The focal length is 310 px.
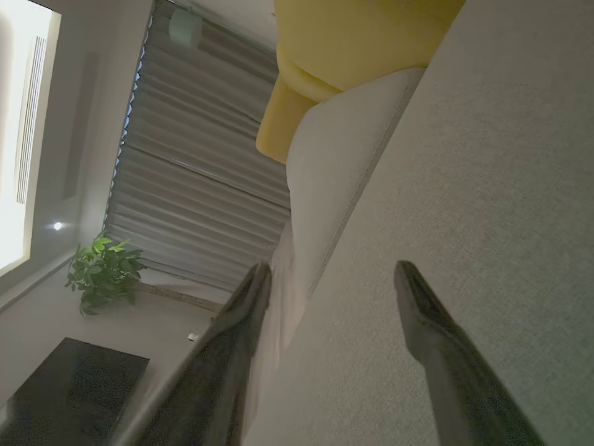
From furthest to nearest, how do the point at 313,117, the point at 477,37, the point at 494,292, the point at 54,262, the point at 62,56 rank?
the point at 54,262, the point at 62,56, the point at 313,117, the point at 477,37, the point at 494,292

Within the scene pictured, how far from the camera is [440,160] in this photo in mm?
254

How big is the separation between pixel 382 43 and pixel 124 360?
3.075 metres

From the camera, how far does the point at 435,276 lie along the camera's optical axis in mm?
204

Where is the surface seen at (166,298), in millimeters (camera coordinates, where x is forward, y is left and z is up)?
(3700, 1533, -902)

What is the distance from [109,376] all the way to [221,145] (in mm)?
2544

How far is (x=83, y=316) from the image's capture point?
306.9 centimetres

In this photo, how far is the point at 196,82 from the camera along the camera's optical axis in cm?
351.6

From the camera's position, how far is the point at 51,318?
2.920 meters

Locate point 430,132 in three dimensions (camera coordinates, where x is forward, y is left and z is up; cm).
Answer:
(29.4, -13.1, 8.9)

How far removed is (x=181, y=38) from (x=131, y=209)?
6.725 feet

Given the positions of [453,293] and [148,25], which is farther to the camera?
[148,25]

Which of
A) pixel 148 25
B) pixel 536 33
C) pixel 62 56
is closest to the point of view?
pixel 536 33

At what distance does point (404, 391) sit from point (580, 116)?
0.192 meters

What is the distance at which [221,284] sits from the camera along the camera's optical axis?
4.293m

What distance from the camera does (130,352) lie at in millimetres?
2875

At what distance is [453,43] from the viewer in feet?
1.122

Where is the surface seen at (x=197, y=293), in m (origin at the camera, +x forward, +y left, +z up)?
(3.998, 1.277, -0.909)

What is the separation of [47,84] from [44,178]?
3.097 feet

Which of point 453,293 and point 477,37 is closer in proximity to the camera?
point 453,293

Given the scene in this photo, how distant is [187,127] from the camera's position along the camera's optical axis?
3.653 m

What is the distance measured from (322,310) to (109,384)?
2.810 m
